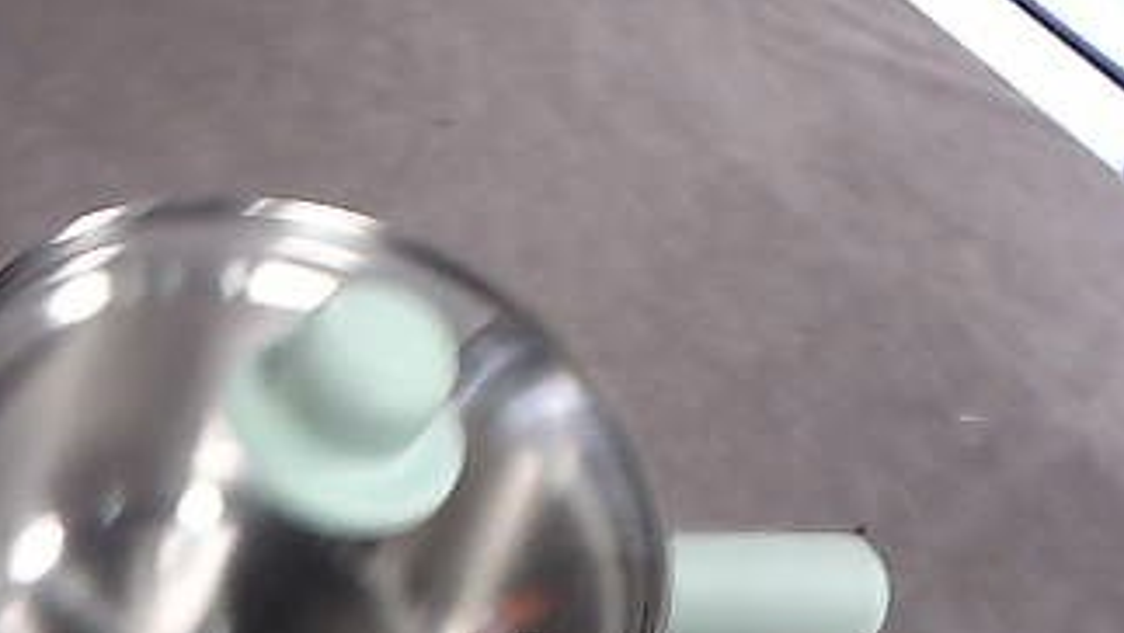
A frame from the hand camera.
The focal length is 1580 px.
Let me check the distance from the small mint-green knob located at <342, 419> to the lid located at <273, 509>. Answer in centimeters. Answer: I'd say 2 centimetres.
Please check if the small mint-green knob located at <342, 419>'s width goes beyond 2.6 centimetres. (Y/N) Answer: Y
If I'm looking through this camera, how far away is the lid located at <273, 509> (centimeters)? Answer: Roughly 30 centimetres.
